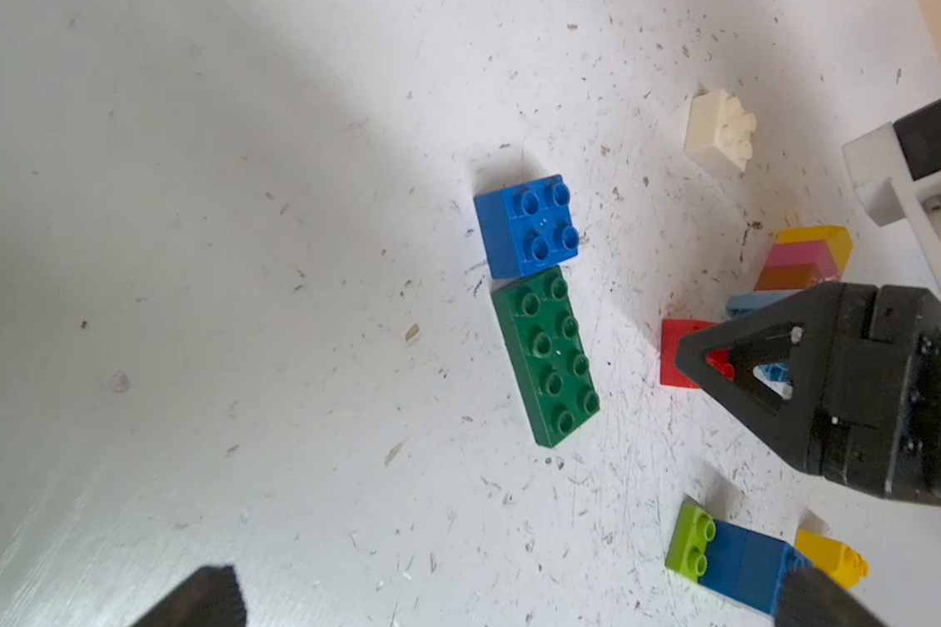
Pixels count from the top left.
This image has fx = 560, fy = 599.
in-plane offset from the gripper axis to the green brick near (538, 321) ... 0.012m right / 0.025m down.
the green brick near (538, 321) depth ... 0.222m.
